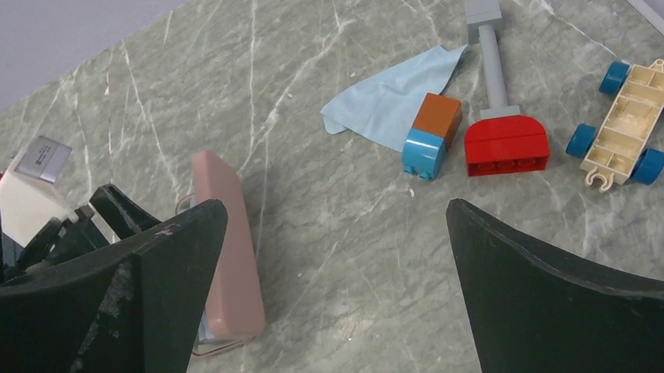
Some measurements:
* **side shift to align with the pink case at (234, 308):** left by 8 cm
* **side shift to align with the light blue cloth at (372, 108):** right by 3 cm
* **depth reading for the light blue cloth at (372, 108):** 40 cm
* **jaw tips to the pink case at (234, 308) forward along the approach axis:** 2 cm
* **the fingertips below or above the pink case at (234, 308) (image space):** above
